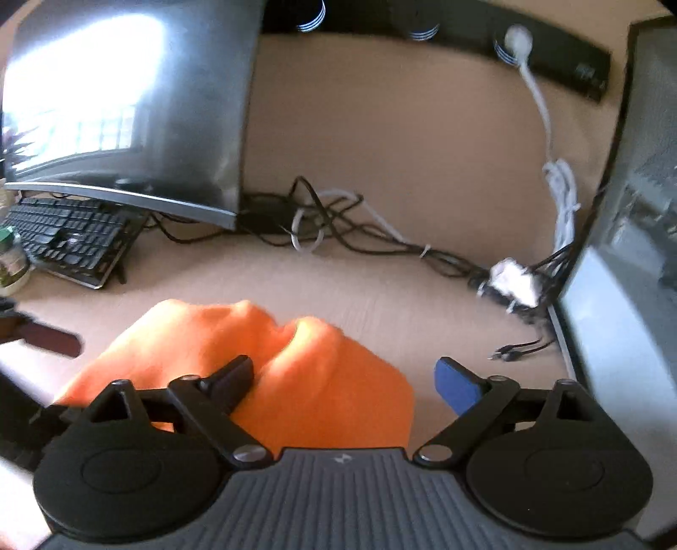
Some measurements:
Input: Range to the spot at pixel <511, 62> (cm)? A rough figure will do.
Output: about 26 centimeters
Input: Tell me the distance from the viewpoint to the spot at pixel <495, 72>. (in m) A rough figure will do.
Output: about 0.29 meters
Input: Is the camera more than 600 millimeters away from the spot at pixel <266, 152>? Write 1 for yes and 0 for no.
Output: 0
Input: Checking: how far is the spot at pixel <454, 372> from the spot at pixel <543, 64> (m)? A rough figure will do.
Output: about 0.40 meters
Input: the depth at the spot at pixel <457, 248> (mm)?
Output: about 441 millimeters
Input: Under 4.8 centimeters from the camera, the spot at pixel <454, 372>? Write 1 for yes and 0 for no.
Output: 0
